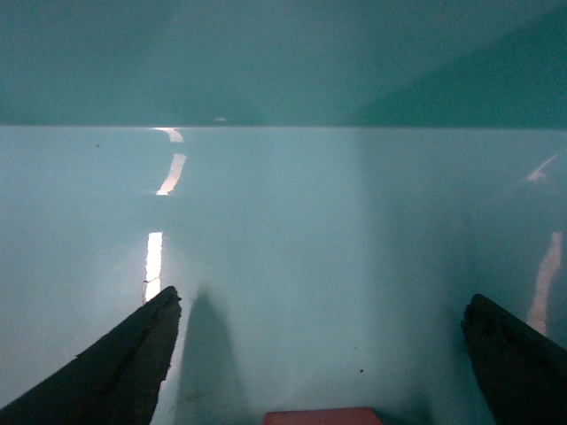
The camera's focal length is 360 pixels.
Please estimate the fingertips' distance from the light blue box seen at (283, 222). Roughly is fine.
Answer:
Straight-line range from the fingertips to the light blue box seen at (283, 222): 0.03 meters.
